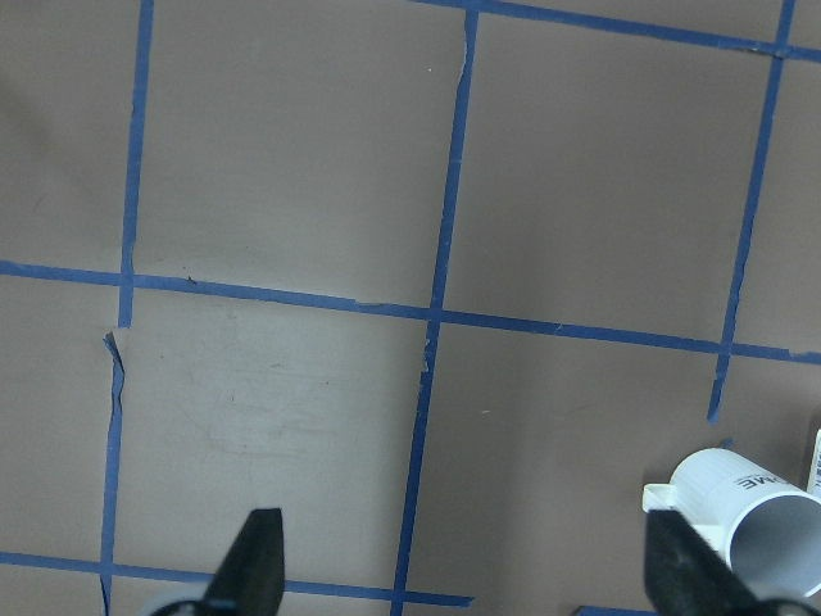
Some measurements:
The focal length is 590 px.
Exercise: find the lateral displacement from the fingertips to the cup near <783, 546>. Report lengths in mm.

Right by 264 mm.

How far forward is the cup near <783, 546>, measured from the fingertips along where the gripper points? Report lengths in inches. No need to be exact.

11 in.

